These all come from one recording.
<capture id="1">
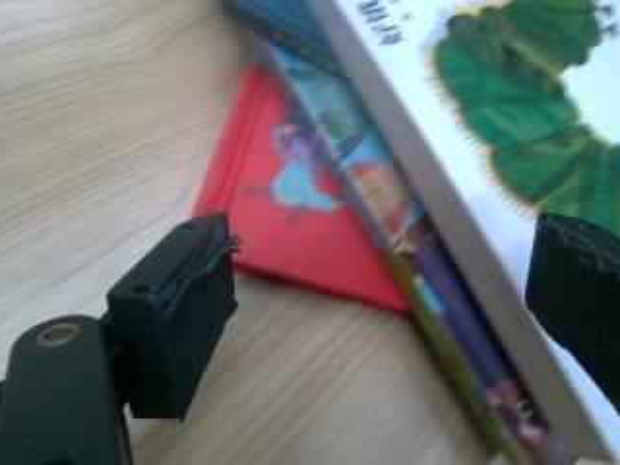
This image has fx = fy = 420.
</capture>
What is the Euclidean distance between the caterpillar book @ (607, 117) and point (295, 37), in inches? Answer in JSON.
{"estimate_in": 4.1}

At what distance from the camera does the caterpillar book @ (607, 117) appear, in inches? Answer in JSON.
{"estimate_in": 5.2}

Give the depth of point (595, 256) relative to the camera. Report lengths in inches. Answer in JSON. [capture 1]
{"estimate_in": 2.8}

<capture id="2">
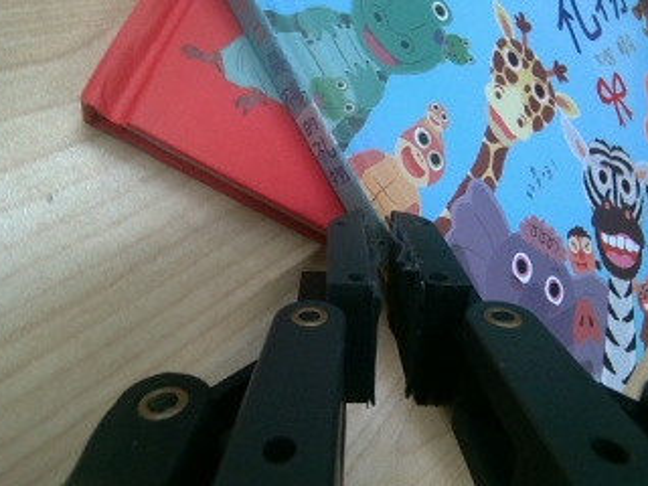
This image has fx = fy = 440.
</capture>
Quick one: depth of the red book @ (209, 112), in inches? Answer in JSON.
{"estimate_in": 3.9}

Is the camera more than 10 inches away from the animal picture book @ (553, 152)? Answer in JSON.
{"estimate": false}

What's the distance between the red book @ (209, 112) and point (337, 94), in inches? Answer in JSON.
{"estimate_in": 1.3}

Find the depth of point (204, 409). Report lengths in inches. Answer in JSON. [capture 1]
{"estimate_in": 4.7}

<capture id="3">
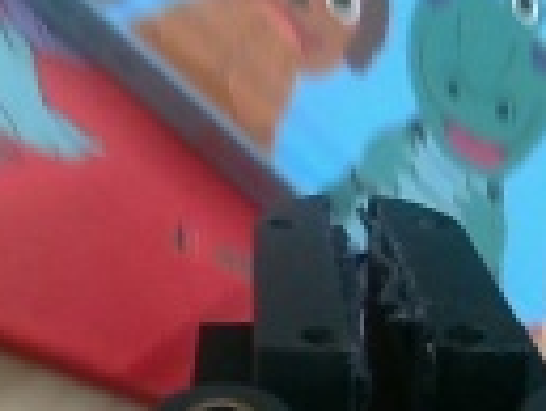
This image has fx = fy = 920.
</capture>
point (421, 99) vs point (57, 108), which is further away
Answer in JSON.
{"estimate": "point (421, 99)"}

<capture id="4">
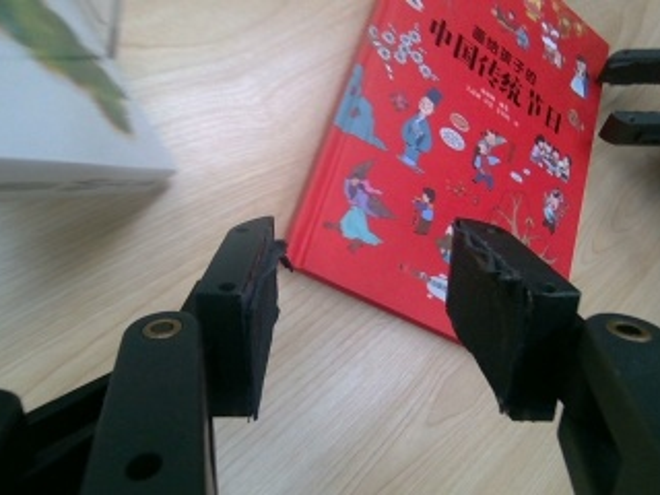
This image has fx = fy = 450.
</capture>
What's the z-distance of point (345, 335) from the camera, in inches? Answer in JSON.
{"estimate_in": 8.4}

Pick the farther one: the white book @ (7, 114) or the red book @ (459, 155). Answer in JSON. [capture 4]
{"estimate": "red book"}

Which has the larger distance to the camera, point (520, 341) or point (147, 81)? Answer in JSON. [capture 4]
{"estimate": "point (147, 81)"}

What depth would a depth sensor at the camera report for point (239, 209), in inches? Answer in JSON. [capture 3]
{"estimate_in": 5.1}

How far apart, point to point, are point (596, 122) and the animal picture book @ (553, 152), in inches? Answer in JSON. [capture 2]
{"estimate_in": 1.5}

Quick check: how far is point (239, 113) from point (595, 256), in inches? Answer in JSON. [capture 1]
{"estimate_in": 4.3}

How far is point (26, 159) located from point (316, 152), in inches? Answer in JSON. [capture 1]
{"estimate_in": 3.5}

